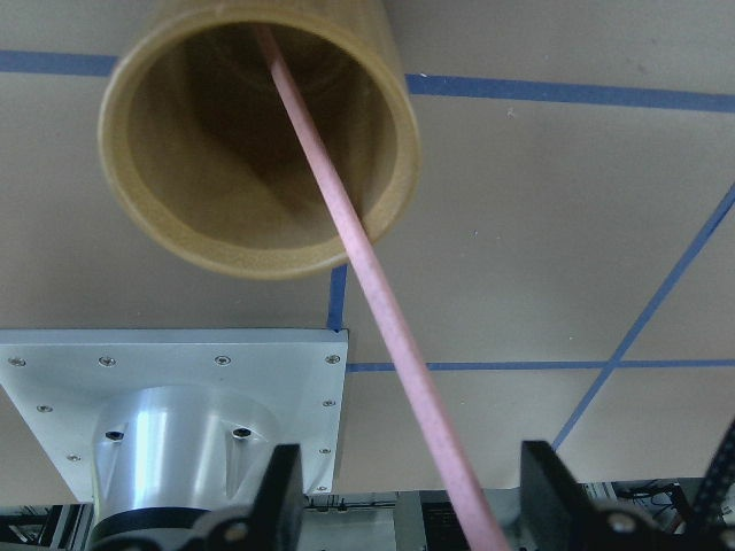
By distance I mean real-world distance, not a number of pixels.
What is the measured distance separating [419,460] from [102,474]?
0.977 feet

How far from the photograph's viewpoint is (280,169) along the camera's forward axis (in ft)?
0.65

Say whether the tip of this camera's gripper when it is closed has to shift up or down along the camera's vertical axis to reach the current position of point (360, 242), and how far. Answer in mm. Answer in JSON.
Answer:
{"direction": "up", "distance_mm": 67}

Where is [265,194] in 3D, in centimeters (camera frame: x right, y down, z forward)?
(-3.6, -2.8, 18.7)

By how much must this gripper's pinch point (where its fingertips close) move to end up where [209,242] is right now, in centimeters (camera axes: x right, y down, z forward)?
(-6.0, -6.8, 0.2)

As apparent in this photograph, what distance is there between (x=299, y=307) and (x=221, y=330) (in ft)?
0.20

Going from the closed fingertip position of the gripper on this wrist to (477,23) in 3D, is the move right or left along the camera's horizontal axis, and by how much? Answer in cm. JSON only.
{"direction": "right", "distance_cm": 3.7}

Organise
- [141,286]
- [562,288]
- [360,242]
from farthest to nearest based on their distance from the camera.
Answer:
[562,288] > [141,286] > [360,242]

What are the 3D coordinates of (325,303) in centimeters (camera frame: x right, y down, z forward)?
(-3.1, 1.9, 37.1)

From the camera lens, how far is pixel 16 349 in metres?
0.36

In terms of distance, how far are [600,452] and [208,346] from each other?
43.6 centimetres

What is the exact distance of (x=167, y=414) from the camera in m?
0.40

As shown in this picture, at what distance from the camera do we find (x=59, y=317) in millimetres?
359

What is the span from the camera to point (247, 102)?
8.97 inches

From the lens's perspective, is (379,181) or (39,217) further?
(39,217)

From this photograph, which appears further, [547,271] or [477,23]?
[547,271]

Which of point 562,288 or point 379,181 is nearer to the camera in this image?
point 379,181

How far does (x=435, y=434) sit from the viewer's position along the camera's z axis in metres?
0.12

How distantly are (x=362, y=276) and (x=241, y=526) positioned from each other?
6.7cm

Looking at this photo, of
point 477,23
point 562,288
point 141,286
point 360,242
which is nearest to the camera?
point 360,242

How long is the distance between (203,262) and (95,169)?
0.535 feet

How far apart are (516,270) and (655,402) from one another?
257 millimetres

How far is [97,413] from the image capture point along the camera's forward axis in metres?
0.43

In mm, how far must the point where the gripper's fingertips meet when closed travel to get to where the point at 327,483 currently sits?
418

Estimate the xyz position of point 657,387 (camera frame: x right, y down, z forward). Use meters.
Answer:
(0.263, 0.103, 0.488)

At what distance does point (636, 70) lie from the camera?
10.54 inches

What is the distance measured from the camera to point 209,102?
0.21 metres
